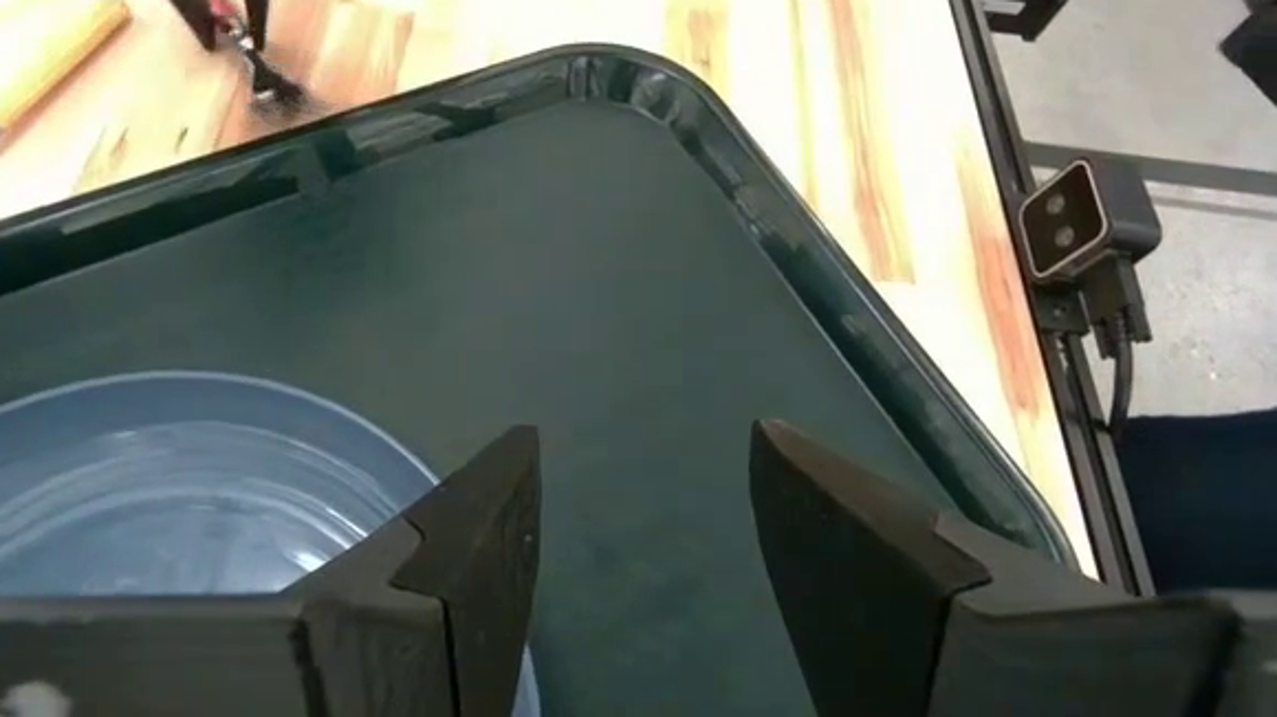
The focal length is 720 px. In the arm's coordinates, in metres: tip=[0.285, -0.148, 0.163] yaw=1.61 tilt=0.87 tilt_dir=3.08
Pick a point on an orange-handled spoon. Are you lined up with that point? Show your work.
Orange-handled spoon: at (53, 64)
Going straight down, the gripper lands at: (552, 613)
Offset right in the image: about -0.255 m
Offset up in the image: about 0.250 m
Image right, in the arm's axes = (cos(yaw), sin(yaw)) = (cos(1.61), sin(1.61)) = (-0.039, 0.999)
Image up, in the arm's axes = (-sin(yaw), cos(yaw)) = (-0.999, -0.039)
Move = offset right * image right + offset up * image up = -0.255 * (-0.039, 0.999) + 0.250 * (-0.999, -0.039) = (-0.240, -0.264) m
Goal = tip + move = (0.285, -0.148) + (-0.240, -0.264) = (0.045, -0.412) m
Length of the move = sqrt((-0.240)^2 + (-0.264)^2) = 0.357 m
Lined up (within 0.02 m)? 0.357 >= 0.02, so no
